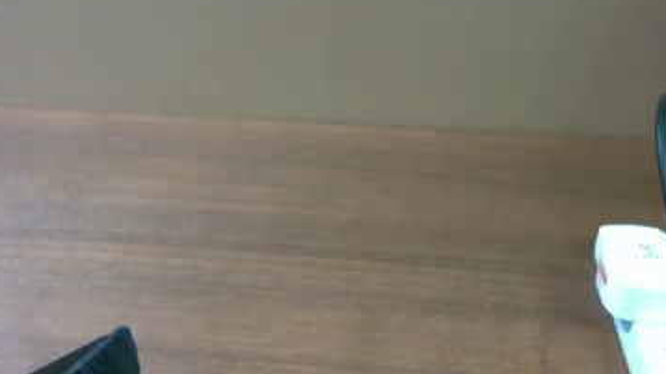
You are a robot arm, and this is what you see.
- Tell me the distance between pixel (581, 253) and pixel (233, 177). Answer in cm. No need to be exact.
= 30
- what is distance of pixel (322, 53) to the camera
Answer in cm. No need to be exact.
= 62
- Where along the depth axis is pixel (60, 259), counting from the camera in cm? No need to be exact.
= 46
